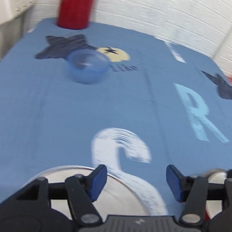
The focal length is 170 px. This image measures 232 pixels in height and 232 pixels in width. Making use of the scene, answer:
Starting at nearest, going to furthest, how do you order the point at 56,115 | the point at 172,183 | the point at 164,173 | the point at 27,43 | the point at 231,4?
1. the point at 172,183
2. the point at 164,173
3. the point at 56,115
4. the point at 27,43
5. the point at 231,4

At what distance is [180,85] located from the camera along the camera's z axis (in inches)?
19.91

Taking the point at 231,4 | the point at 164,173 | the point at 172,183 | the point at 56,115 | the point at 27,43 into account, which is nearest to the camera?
the point at 172,183

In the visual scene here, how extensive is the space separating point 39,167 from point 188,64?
0.64 meters

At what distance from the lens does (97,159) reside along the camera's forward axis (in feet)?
0.92

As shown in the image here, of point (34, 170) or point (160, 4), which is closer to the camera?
point (34, 170)

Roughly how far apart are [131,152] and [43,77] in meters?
0.27

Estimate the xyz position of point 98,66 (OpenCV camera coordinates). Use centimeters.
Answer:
(-4.6, -12.4, 42.4)

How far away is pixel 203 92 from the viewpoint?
521mm

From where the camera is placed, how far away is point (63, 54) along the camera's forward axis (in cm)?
46.3

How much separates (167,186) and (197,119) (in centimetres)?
22.2

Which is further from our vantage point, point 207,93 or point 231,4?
point 231,4

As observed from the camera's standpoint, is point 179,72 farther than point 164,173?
Yes

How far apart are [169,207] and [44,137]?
245 mm

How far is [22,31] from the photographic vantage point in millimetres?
676

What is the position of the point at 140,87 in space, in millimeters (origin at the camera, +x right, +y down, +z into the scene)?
(64, -75, 443)

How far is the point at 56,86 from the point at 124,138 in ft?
0.63

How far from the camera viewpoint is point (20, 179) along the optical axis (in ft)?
0.73

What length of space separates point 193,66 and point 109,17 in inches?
16.81

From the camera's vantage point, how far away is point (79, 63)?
41.6 cm

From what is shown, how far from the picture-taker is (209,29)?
709 mm

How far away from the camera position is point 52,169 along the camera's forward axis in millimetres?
211

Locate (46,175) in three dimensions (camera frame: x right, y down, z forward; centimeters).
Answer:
(-9.3, 7.6, 20.3)
